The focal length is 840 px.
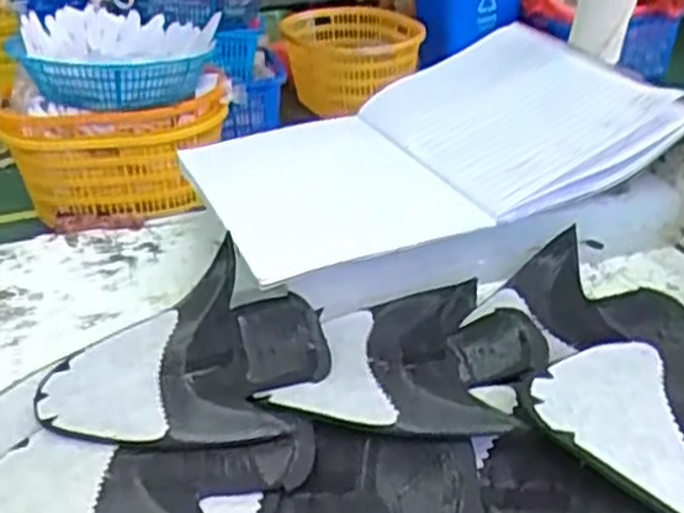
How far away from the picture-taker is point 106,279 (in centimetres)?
62.6

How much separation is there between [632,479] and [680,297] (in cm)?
22.7

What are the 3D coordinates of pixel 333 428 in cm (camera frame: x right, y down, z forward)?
(-0.4, 8.9, 43.3)

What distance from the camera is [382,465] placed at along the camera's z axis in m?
0.401

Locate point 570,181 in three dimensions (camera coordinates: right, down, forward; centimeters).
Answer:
(15.8, -5.2, 57.7)

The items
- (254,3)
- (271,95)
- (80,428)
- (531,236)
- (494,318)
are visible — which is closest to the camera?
(80,428)

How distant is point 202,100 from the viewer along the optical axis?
1862mm

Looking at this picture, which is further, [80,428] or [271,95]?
[271,95]

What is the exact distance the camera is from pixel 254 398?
1.529 feet

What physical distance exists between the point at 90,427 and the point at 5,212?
6.393ft

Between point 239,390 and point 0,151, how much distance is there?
2.141 m

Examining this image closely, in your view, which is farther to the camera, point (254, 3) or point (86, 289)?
point (254, 3)

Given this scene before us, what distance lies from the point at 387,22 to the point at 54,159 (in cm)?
96.4

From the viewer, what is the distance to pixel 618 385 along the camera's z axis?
1.429ft

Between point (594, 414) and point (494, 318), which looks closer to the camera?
point (594, 414)

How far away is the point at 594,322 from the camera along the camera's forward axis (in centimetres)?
54.2

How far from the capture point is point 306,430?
0.431 m

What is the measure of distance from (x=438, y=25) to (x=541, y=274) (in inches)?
68.42

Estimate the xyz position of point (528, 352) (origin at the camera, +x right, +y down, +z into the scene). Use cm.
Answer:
(10.3, 5.3, 46.0)

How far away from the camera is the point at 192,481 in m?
0.403

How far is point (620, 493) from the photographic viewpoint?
1.222ft

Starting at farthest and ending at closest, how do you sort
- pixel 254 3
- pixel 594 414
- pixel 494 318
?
pixel 254 3 → pixel 494 318 → pixel 594 414

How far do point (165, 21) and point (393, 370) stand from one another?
4.451ft
